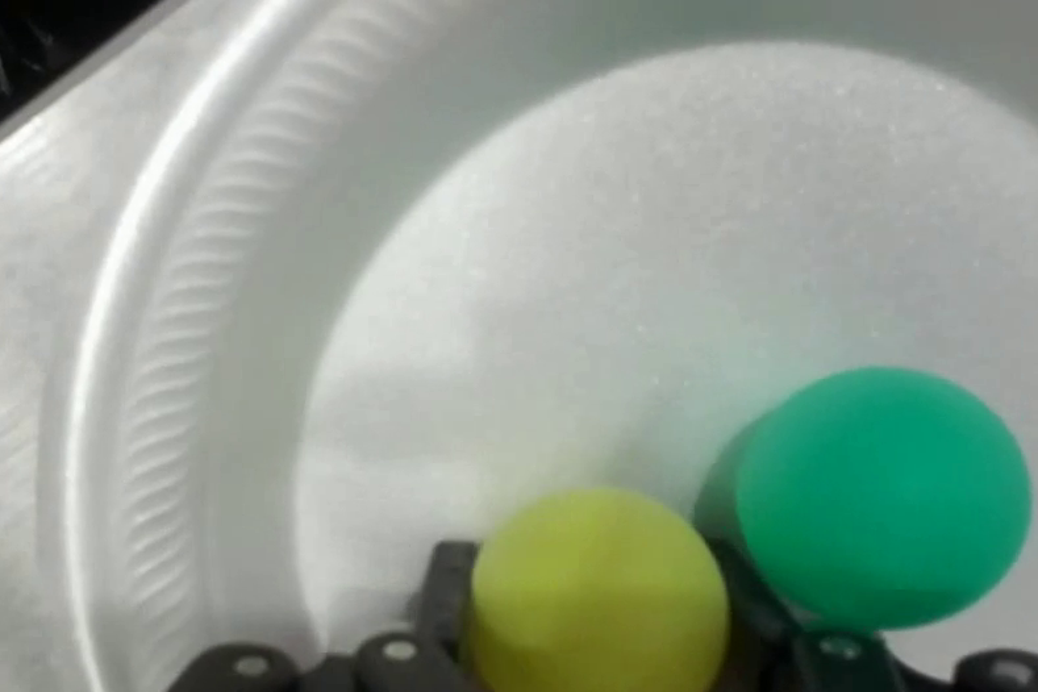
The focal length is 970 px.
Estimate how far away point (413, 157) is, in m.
0.153
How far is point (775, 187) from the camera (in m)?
0.159
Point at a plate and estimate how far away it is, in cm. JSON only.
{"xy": [679, 250], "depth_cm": 16.0}
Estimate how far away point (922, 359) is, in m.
0.167
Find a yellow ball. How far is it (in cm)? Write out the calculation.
Location: (600, 618)
Endpoints: (472, 599), (729, 635)
Apparent size = √((729 − 472)² + (635 − 599)²) = 260 px
Real size ≈ 3.9 cm
Depth = focal length × real size ÷ apparent size = 970 × 3.9 ÷ 260 = 14.6 cm
